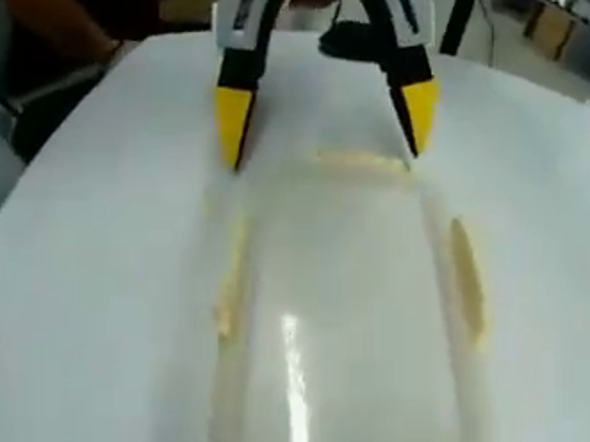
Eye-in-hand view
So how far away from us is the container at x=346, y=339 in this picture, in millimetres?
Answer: Roughly 154 millimeters
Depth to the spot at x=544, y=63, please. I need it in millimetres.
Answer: Roughly 3284 millimeters
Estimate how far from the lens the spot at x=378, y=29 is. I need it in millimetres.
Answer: Roughly 191 millimeters
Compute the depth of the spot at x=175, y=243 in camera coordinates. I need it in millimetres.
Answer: Roughly 189 millimeters
